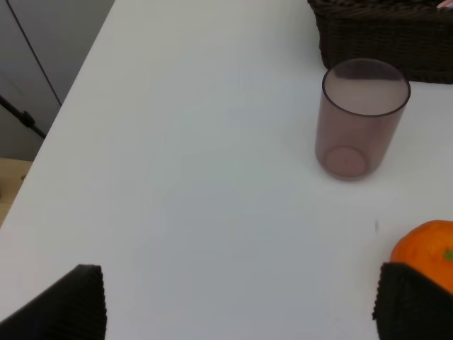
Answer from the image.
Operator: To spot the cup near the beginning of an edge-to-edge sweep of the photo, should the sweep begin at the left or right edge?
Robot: right
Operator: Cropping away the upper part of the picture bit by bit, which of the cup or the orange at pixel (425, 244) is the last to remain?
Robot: the orange
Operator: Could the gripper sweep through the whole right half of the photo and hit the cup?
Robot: yes
